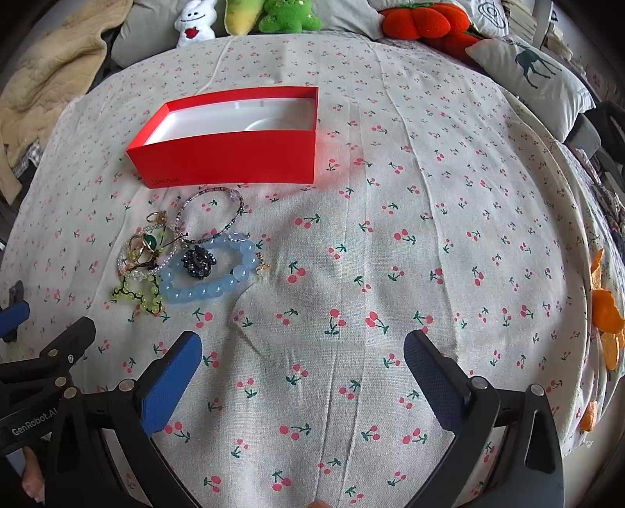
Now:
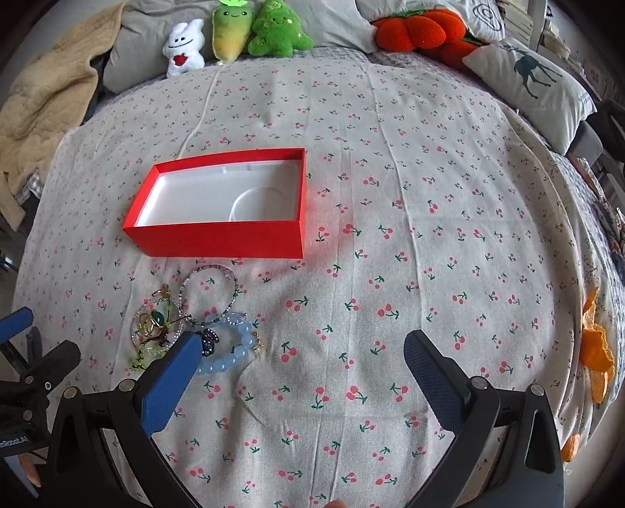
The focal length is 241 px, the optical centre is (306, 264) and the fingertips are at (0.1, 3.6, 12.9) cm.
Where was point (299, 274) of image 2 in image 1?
[310, 194]
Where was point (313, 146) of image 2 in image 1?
[323, 99]
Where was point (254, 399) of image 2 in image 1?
[253, 325]
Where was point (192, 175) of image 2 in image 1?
[203, 111]
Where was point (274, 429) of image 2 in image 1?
[276, 363]
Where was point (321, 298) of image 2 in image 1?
[333, 216]
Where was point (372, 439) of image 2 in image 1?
[398, 378]
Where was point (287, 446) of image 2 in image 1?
[293, 388]
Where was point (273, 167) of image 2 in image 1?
[286, 103]
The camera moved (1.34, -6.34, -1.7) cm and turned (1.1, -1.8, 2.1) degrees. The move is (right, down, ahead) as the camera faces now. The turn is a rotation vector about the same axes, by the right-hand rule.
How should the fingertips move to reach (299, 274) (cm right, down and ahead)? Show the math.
Same point in image 1: (310, 194)
Lens distortion: small
Without the rotation = (310, 194) rotated by (-1.1, 1.8, -2.1) degrees = (315, 199)
Shift in y = 199 - 274 = -75 px
Pixels from centre = 199 - 264 = -65 px
Depth = (focal length × move down - pixels from centre × move ahead) / shift = (241 × (-6.34) - (-65) × (-1.7)) / (-75) = (-1527.94 - 110.5) / (-75) = -1638.44 / (-75) = 21.8 cm
Right of the camera = (x - centre x) × depth / focal length = (299 - 306) × 21.8 / 241 = -0.6 cm
Down from the camera = (y - centre y) × depth / focal length = (274 - 264) × 21.8 / 241 = 0.9 cm
Offset = (right, down, depth) - fingertips = (-0.6, 0.9, 21.8) - (0.1, 3.6, 12.9) = (-0.7, -2.7, 8.9) cm
Between the fingers? no
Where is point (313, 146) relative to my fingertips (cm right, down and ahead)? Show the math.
Same point in image 1: (323, 99)
Lens distortion: too large to triangulate
Depth by eye ≈ 28.3 cm
Right of the camera ≈ 1.0 cm
Down from the camera ≈ -15.2 cm
Offset = (right, down, depth) - fingertips = (1.0, -15.2, 28.3) - (0.1, 3.6, 12.9) = (0.9, -18.8, 15.4) cm
Between the fingers? no
